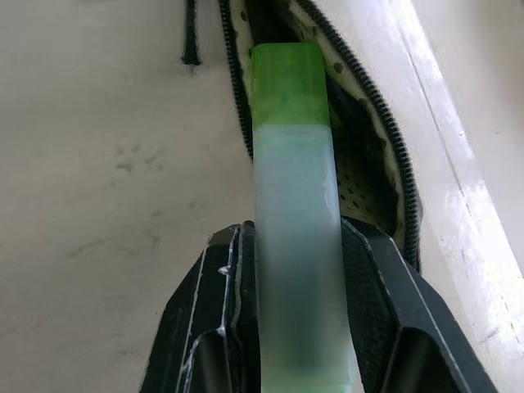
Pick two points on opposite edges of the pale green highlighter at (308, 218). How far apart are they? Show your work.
True size ≈ 2.3 cm
Endpoints: (255, 220), (339, 217)
Size in pixels = √((339 − 255)² + (220 − 217)²) = 84 px
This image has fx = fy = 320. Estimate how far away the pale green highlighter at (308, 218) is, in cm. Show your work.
Depth = focal length × true size / size in pixels = 320 × 2.3 / 84 = 8.8 cm
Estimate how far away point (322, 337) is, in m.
0.080
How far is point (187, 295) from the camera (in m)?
0.064
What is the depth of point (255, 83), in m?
0.099
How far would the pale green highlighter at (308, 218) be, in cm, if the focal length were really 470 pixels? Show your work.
Depth = focal length × true size / size in pixels = 470 × 2.3 / 84 = 12.9 cm
